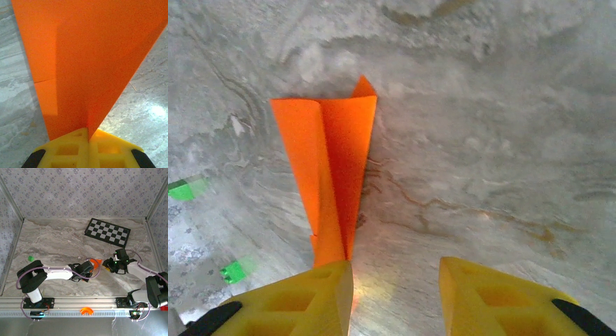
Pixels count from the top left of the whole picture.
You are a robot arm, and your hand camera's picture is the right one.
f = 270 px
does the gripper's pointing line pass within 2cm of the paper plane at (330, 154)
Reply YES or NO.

NO.

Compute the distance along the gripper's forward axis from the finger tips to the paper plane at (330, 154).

6.1cm.

